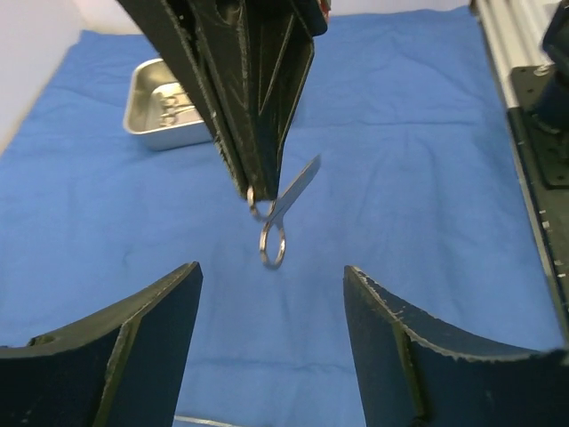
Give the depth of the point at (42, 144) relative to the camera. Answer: The distance from the camera to the point at (42, 144) is 0.527 m.
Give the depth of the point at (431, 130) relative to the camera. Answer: The distance from the camera to the point at (431, 130) is 0.446 m.
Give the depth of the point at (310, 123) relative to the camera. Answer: The distance from the camera to the point at (310, 123) is 0.478 m.
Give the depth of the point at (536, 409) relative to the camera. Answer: The distance from the camera to the point at (536, 409) is 0.040 m.
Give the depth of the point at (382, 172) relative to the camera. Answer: The distance from the camera to the point at (382, 172) is 0.422 m.
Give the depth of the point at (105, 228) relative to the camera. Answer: The distance from the camera to the point at (105, 228) is 0.430 m.
